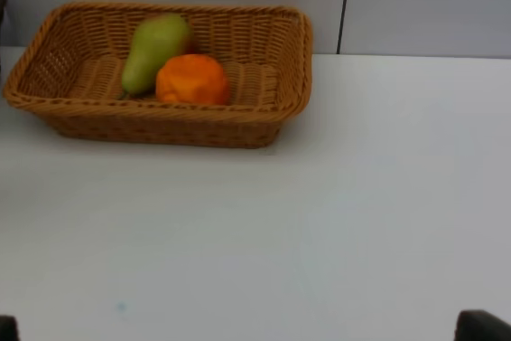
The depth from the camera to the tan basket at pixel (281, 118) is 49.4 cm.
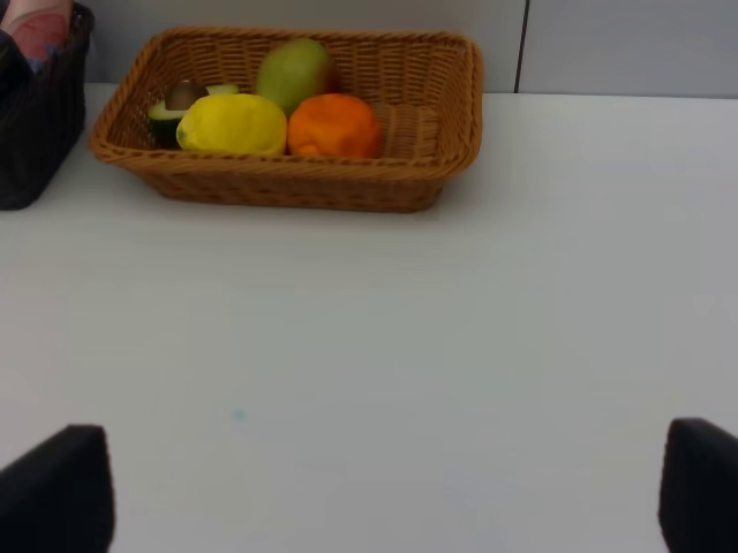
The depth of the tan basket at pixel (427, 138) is 60.8 cm.
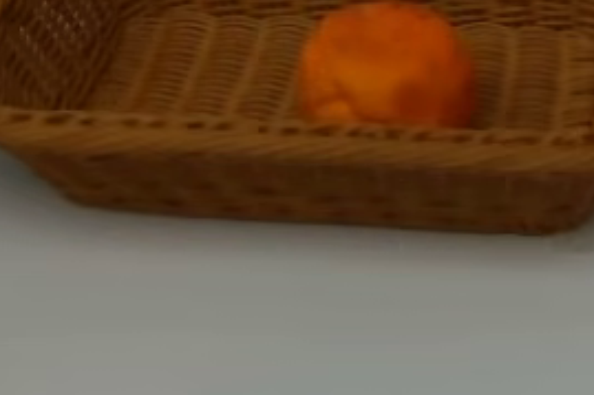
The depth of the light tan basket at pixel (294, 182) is 53.6 cm.
